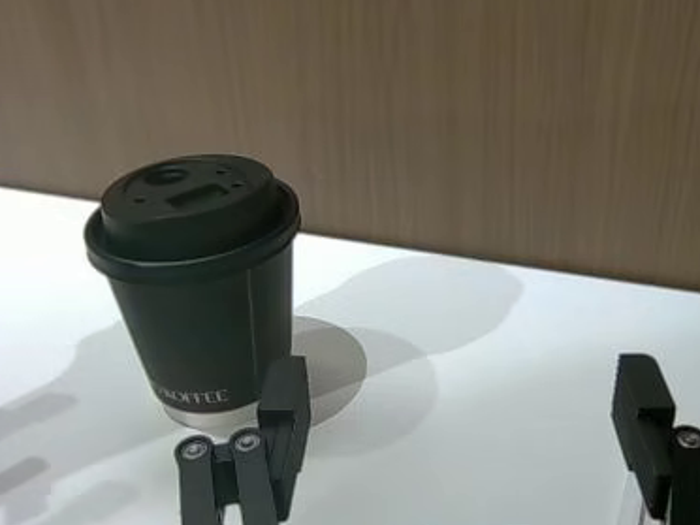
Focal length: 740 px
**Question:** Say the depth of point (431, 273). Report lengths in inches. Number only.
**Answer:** 17.6

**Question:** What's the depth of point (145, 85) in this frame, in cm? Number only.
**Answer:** 49.3

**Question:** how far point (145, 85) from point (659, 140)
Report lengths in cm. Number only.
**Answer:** 32.4

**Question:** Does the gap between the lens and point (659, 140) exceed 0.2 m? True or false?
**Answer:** True.

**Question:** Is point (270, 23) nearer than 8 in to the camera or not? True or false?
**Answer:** False.

